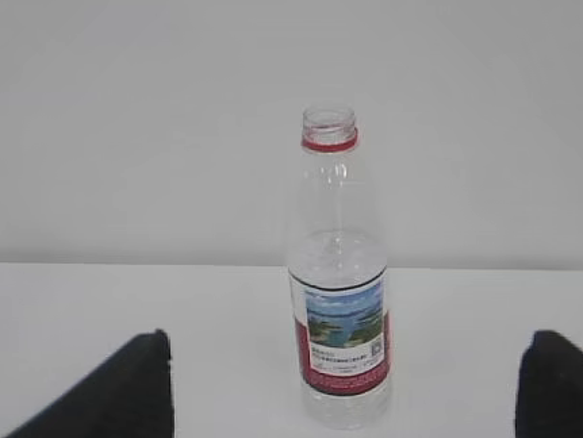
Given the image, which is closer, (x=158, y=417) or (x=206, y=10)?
(x=158, y=417)

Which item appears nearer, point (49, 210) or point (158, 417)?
point (158, 417)

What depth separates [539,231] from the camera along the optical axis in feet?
1.888

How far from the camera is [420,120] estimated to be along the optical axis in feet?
1.774

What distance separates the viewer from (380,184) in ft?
1.898

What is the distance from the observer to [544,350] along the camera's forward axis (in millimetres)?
104

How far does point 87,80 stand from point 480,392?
0.404 meters

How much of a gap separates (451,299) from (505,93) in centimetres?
17.5

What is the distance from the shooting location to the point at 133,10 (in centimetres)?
53.5

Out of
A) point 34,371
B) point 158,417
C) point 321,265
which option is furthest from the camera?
point 34,371

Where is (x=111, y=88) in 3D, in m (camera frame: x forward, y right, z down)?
(0.576, -0.151, -0.110)

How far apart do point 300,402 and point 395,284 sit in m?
0.151

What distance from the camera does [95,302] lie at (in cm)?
59.5

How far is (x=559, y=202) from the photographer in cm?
55.7

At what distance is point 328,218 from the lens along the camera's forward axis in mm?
379

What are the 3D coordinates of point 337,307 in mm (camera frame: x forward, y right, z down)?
(389, 27, 52)

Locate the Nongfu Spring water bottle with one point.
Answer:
(344,284)

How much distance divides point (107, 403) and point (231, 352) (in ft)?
1.445
